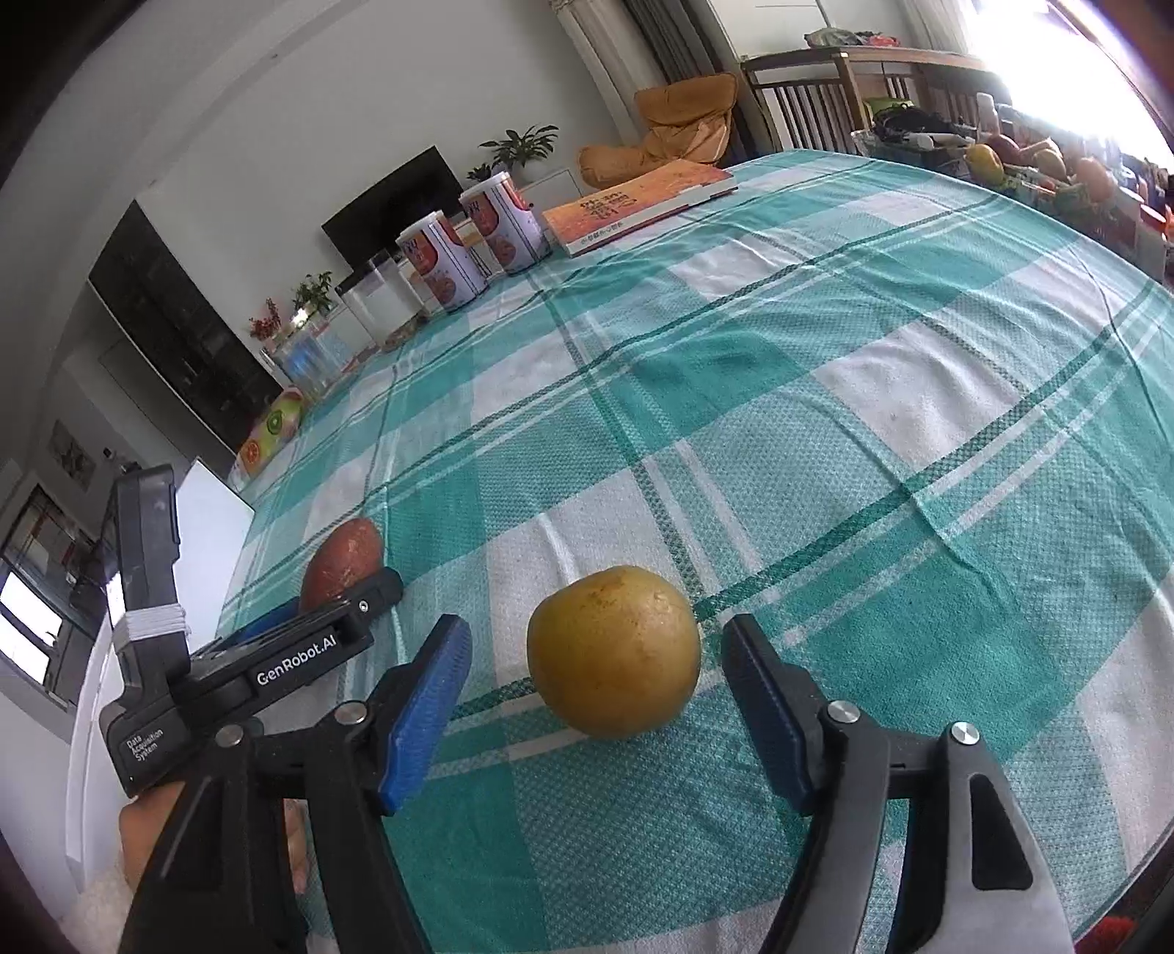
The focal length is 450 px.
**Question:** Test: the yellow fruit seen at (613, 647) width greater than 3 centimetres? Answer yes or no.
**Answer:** Yes

